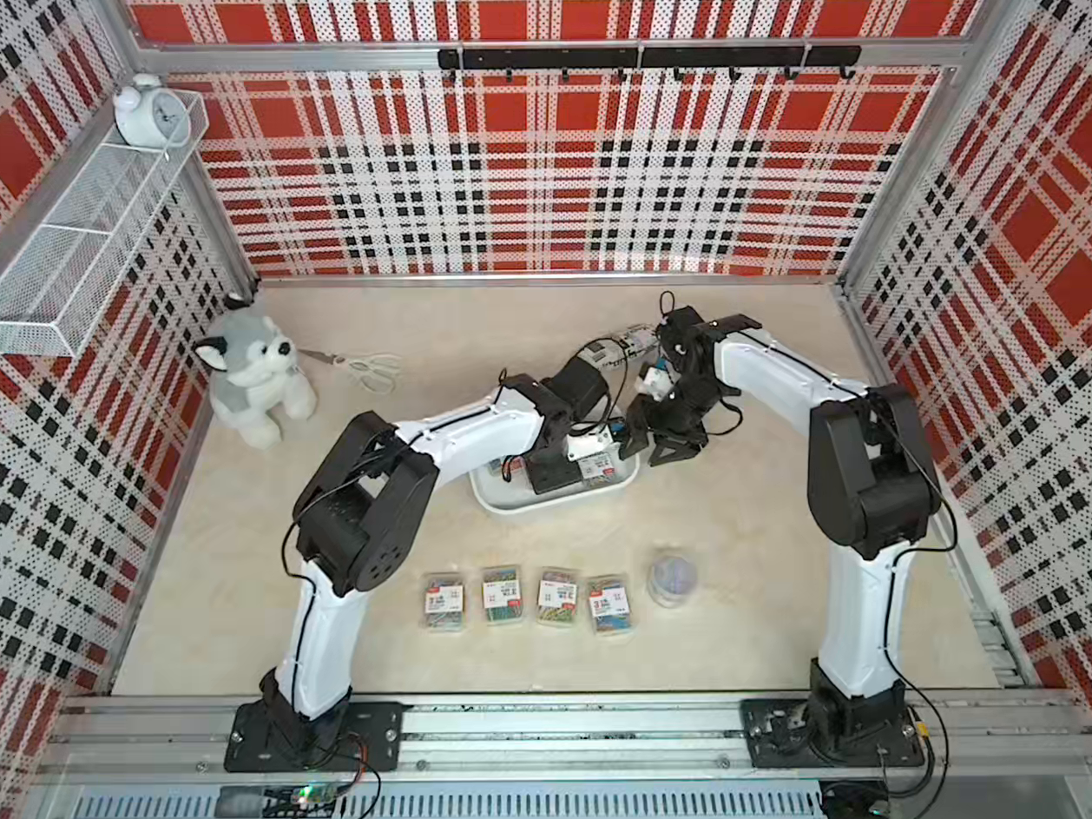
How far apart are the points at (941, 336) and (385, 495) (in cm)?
94.2
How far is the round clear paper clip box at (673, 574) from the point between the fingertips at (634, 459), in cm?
16.7
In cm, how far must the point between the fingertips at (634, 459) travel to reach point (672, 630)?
23.0
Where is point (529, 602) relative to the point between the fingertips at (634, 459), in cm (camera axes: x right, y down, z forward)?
-15.5, 17.3, -8.9
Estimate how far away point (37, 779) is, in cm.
73.0
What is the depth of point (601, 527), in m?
0.92
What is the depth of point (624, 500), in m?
0.95
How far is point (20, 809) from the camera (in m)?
0.71
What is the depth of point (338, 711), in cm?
66.7
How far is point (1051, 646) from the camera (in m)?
0.81
